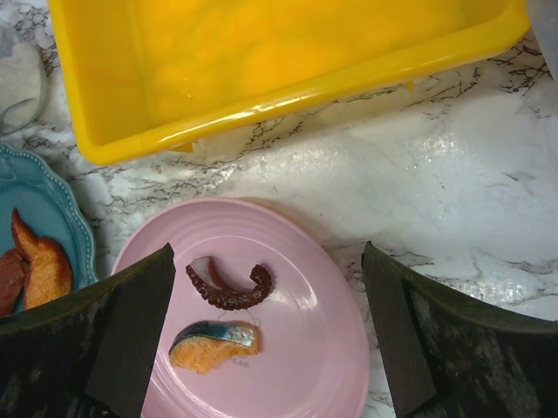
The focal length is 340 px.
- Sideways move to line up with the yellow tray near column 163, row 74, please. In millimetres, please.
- Left: 82 millimetres
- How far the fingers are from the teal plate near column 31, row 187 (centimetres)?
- 26.7 centimetres
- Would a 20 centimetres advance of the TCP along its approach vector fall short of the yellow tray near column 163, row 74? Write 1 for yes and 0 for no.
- 0
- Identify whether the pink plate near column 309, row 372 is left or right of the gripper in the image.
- Right
